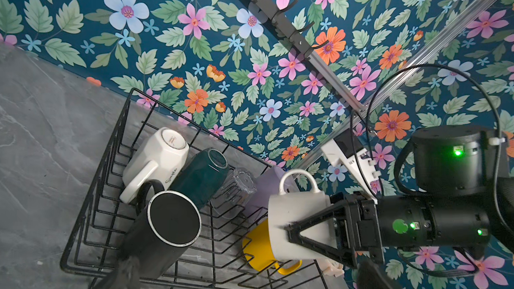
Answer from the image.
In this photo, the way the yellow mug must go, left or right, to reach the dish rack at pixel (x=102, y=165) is left.
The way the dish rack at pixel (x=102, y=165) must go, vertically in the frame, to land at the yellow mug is down.
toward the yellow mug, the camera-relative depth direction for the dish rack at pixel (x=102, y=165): farther
